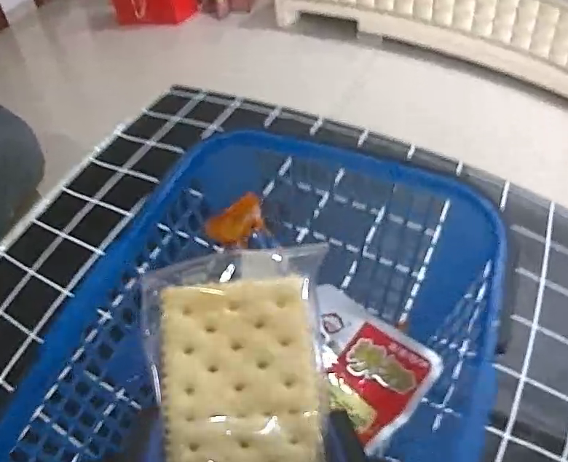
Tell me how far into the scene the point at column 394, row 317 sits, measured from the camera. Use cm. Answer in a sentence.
In camera coordinates, the point at column 394, row 317 has a depth of 29.9 centimetres.
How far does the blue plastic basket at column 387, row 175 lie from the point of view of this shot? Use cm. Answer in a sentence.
Along the camera's viewing axis, the blue plastic basket at column 387, row 175 is 22.7 centimetres out.
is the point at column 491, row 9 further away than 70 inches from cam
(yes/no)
no
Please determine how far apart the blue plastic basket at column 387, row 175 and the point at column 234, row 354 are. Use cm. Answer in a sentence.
The estimated distance from the point at column 234, row 354 to the blue plastic basket at column 387, row 175 is 14.6 centimetres.
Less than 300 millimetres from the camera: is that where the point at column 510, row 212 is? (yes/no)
no
